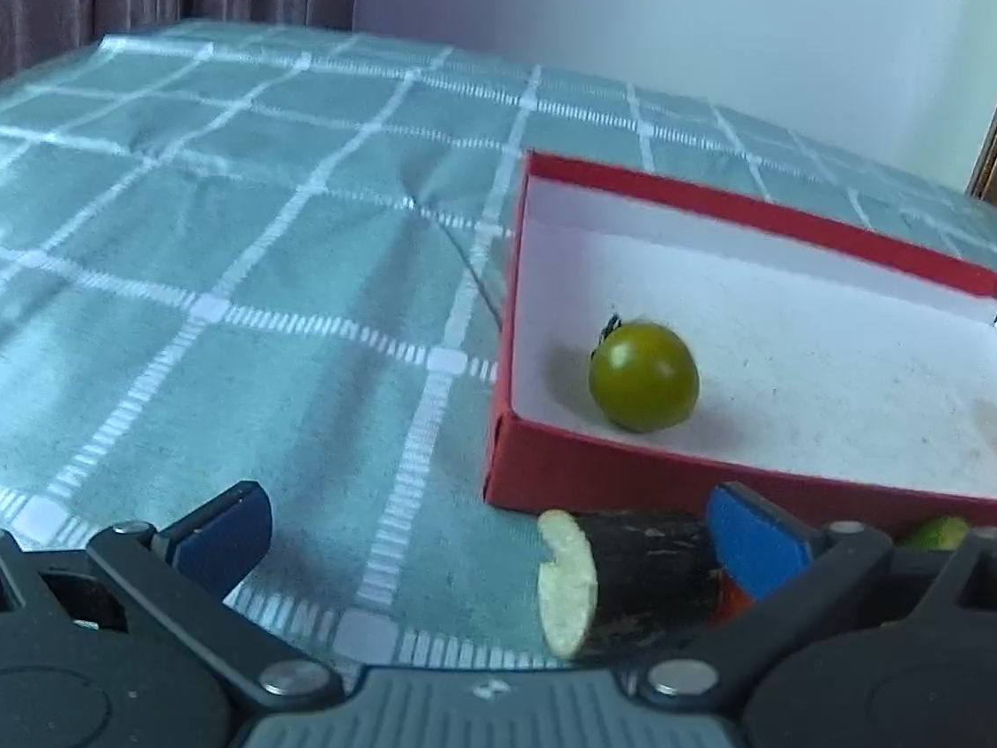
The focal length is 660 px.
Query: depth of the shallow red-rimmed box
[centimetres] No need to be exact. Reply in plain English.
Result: The shallow red-rimmed box is at a depth of 27 cm.
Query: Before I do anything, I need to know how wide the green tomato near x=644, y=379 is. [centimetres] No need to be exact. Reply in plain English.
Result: To grasp the green tomato near x=644, y=379, the gripper must open about 3 cm.
